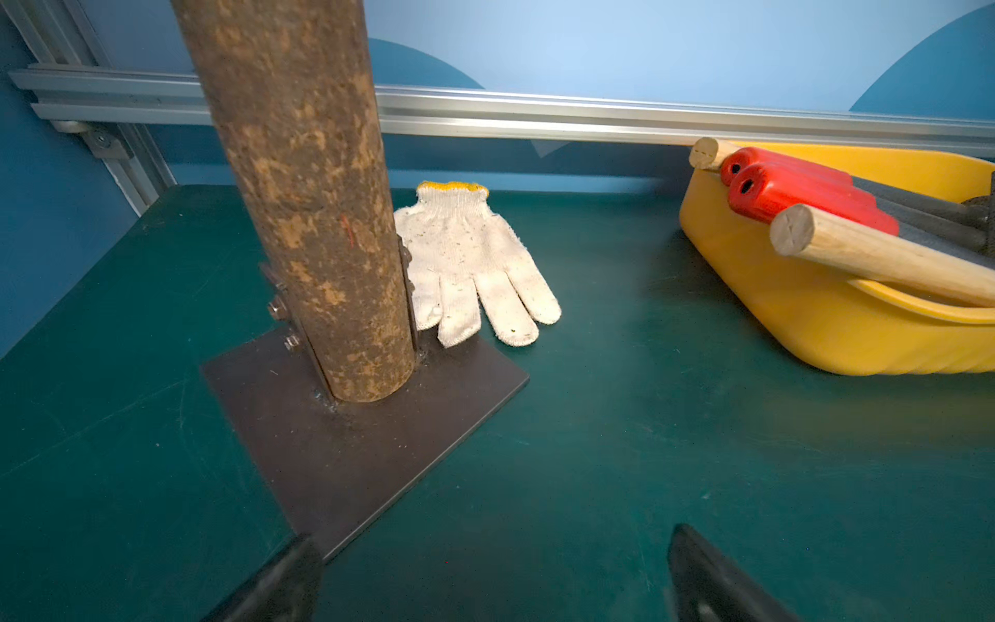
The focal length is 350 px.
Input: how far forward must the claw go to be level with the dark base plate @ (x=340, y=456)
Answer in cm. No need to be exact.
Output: Approximately 7cm.
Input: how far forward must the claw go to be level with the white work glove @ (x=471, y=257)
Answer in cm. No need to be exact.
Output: Approximately 22cm.
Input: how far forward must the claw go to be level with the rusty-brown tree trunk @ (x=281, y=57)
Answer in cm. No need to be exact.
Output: Approximately 5cm.
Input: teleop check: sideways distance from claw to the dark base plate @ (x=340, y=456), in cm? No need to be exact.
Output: 7cm to the left.
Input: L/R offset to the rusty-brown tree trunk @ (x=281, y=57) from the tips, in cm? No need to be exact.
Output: Maybe 5cm to the left.
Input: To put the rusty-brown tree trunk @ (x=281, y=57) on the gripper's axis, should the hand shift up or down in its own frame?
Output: Shift up.
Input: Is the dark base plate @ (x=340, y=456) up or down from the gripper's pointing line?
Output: Go down.
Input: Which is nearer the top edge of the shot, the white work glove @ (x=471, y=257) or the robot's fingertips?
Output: The white work glove @ (x=471, y=257) is closer to the top edge than the robot's fingertips.
